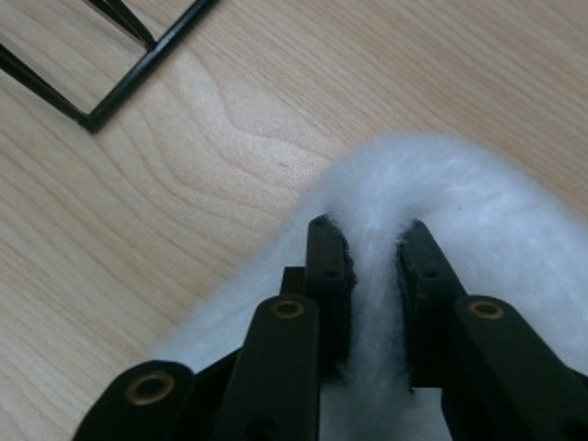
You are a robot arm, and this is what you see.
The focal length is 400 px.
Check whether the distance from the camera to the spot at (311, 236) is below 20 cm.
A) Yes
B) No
A) Yes
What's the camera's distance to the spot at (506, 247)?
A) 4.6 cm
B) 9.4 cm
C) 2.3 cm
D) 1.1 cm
B) 9.4 cm
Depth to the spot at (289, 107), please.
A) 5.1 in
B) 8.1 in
A) 5.1 in
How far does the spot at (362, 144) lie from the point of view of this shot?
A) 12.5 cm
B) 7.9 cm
A) 12.5 cm
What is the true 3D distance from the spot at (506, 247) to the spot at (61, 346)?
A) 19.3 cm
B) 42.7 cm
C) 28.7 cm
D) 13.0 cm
D) 13.0 cm
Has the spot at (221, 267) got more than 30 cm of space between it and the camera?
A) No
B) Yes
A) No
